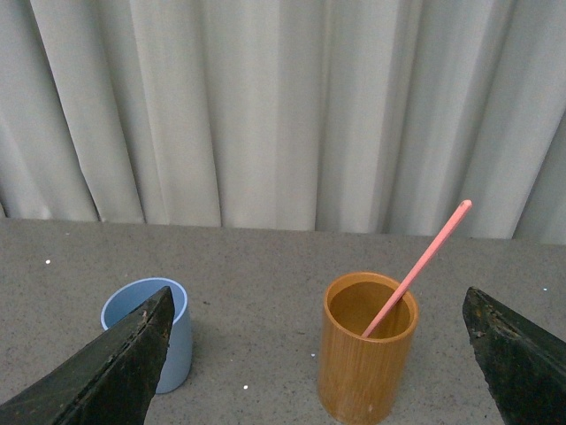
For pixel x=415, y=142 versus pixel x=338, y=282, closer to the camera is pixel x=338, y=282.
Pixel x=76, y=210 has a depth from the camera of 645 mm.
Measured in 3D, the distance from pixel x=478, y=165 to pixel x=415, y=142 is 120 mm.
The image puts pixel x=19, y=271 at a depth of 539 mm.
From pixel x=338, y=282 to pixel x=76, y=210 it is 542 mm.
